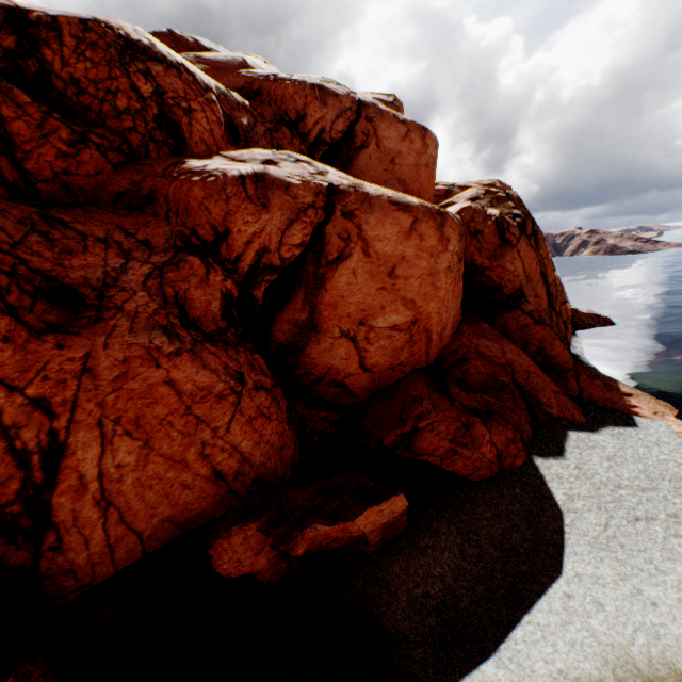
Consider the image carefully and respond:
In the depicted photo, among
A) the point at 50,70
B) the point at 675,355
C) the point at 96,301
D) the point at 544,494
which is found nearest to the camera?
the point at 96,301

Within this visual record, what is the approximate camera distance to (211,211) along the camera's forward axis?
44.6ft

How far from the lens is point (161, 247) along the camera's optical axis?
43.9ft

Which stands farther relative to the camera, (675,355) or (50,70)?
(675,355)

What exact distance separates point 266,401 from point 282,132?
20.4m

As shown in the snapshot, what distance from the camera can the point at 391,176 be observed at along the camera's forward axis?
94.3ft

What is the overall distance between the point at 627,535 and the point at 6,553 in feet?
62.9

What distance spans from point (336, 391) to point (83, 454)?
10754 mm

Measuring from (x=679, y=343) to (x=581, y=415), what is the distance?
75.3 ft

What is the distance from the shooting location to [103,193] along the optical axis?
1466cm

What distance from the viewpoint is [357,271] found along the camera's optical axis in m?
17.0

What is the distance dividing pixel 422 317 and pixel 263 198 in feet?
31.6

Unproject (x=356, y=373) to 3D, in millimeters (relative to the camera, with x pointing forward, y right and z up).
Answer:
(17688, 801, -1686)

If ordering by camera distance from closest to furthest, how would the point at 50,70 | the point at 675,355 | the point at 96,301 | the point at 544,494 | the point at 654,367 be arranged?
the point at 96,301 → the point at 544,494 → the point at 50,70 → the point at 654,367 → the point at 675,355

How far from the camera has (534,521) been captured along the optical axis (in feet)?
40.7

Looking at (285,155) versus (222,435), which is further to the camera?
(285,155)

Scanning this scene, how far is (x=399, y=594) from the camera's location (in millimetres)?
9828

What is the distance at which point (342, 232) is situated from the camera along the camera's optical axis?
16719 mm

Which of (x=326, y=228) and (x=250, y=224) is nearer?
(x=250, y=224)

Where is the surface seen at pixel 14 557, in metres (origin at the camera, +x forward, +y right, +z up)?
(9.26, -8.87, -5.89)

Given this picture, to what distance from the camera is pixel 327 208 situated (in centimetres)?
1603

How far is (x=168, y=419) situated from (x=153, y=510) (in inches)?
117

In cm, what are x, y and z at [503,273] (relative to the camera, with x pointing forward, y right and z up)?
(2311, 1101, 459)
